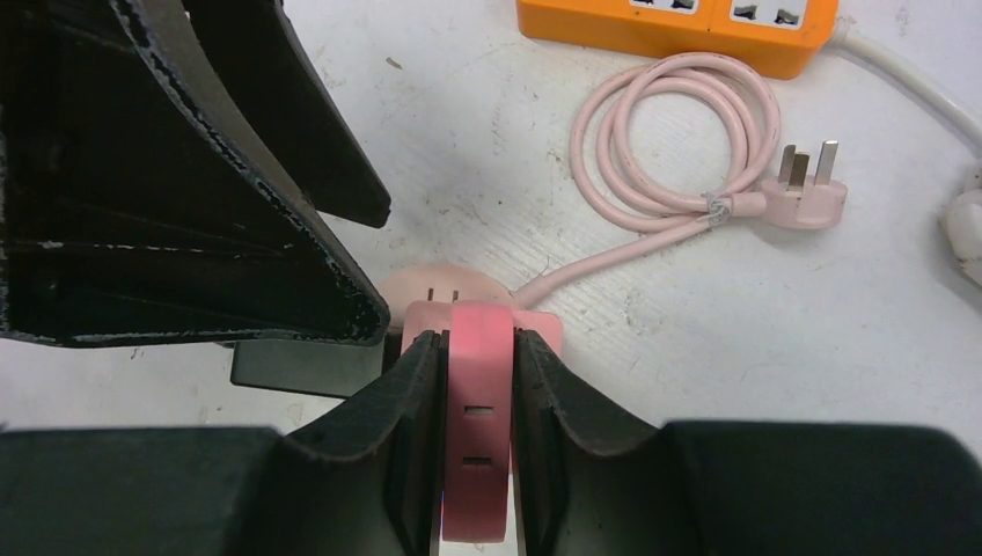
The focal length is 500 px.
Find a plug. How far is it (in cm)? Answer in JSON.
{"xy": [806, 197], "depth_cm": 23.1}
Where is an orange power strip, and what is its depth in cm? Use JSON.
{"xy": [771, 34], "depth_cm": 24.3}
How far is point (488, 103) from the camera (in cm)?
29.3
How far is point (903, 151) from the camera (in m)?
0.253
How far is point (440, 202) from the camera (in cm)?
28.9
